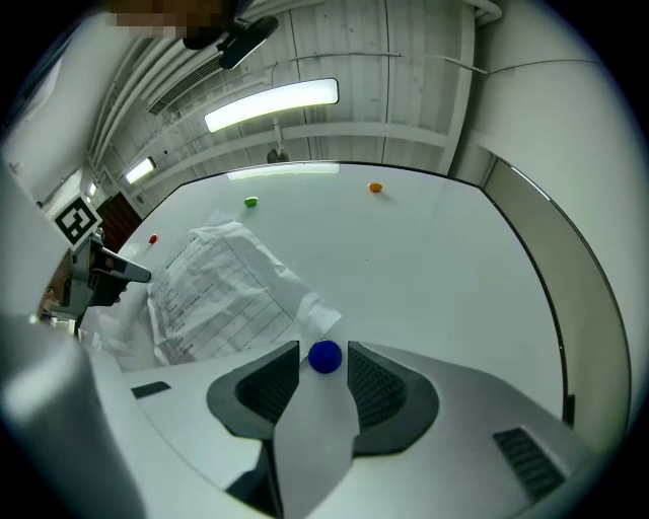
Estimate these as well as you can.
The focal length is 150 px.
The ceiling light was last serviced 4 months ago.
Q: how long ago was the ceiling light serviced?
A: 4 months ago
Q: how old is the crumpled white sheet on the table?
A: Can't tell its age from a photo.
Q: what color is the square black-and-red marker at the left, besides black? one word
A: White
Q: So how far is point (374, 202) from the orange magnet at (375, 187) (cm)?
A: 4.8 cm.
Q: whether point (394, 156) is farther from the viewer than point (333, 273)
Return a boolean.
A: True
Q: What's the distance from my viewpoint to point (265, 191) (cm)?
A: 34.2 cm.
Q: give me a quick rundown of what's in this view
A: A gripper with dark ridged fingers is over a white surface, with a round blue object at its fingertips. A crumpled white sheet with dark lines lies to the left, and a few small colored objects are scattered on the surface. Another gripper is at the left edge, and lights hang from the ceiling above.
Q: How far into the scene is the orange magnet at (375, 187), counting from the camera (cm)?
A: 30.0 cm.
